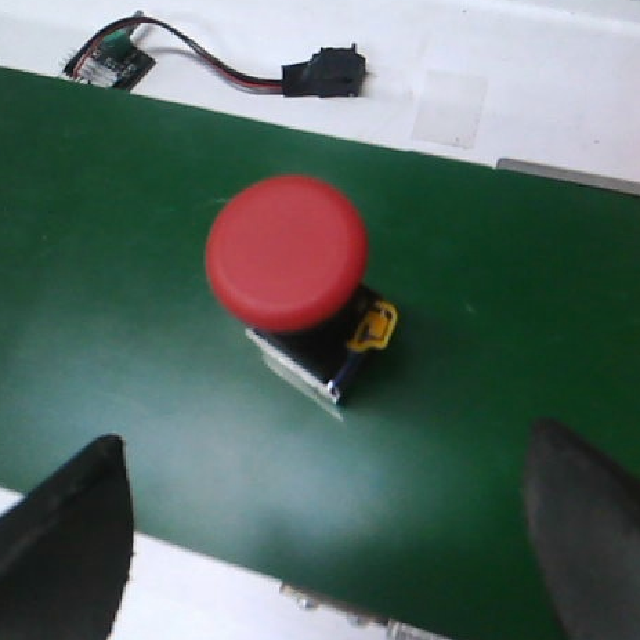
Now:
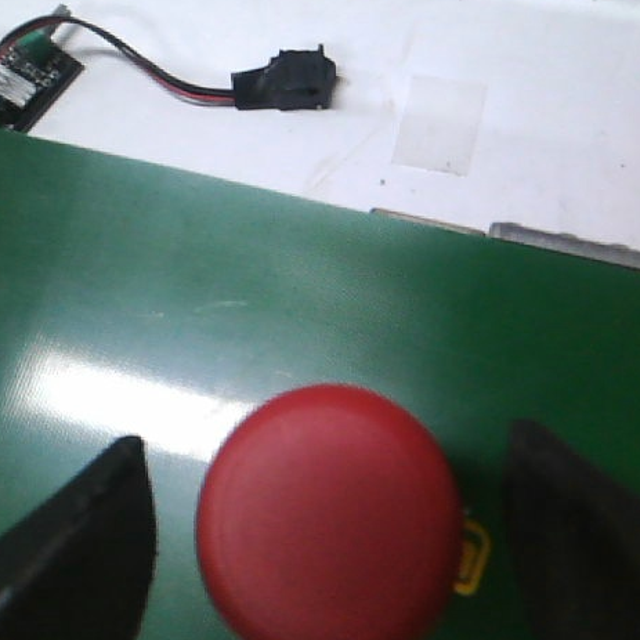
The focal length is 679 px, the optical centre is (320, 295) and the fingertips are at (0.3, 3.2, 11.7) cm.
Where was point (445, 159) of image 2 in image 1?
[455, 136]
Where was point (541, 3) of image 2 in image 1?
[530, 16]
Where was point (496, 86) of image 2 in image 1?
[495, 79]
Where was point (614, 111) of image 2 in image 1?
[589, 99]
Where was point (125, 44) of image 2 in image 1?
[192, 41]
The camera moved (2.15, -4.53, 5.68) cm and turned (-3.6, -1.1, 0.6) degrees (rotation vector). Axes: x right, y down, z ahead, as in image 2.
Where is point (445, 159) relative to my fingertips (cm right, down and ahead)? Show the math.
Match in image 1: (455, 136)
Lens distortion: small
With the camera's turn undone = (455, 136) rotated by (3.6, 1.1, -0.6) degrees = (469, 88)
Parallax in y = 88 − 159 = -71 px
Pixels from centre = 88 − 295 = -207 px
Depth = (focal length × move down − pixels from centre × move ahead) ÷ parallax = (679 × (-4.53) − (-207) × 5.68) ÷ (-71) = (-3075.87 − (-1175.76)) ÷ (-71) = -1900.11 ÷ (-71) = 26.8 cm
Right of the camera = (x − centre x) × depth ÷ focal length = (445 − 320) × 26.8 ÷ 679 = 4.9 cm
Down from the camera = (y − centre y) × depth ÷ focal length = (159 − 295) × 26.8 ÷ 679 = -5.4 cm
From the fingertips = (right, down, depth) − fingertips = (4.9, -5.4, 26.8) − (0.3, 3.2, 11.7) = (4.6, -8.6, 15.1) cm
Would closing now pinch that exact spot? no
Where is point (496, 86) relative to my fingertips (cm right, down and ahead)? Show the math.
Match in image 1: (495, 79)
Lens distortion: small
With the camera's turn undone = (495, 79) rotated by (3.6, 1.1, -0.6) degrees = (511, 28)
Parallax in y = 28 − 86 = -58 px
Pixels from centre = 28 − 295 = -267 px
Depth = (focal length × move down − pixels from centre × move ahead) ÷ parallax = (679 × (-4.53) − (-267) × 5.68) ÷ (-58) = (-3075.87 − (-1516.56)) ÷ (-58) = -1559.31 ÷ (-58) = 26.9 cm
Right of the camera = (x − centre x) × depth ÷ focal length = (496 − 320) × 26.9 ÷ 679 = 7.0 cm
Down from the camera = (y − centre y) × depth ÷ focal length = (86 − 295) × 26.9 ÷ 679 = -8.3 cm
From the fingertips = (right, down, depth) − fingertips = (7.0, -8.3, 26.9) − (0.3, 3.2, 11.7) = (6.7, -11.5, 15.2) cm
Would closing now pinch that exact spot? no
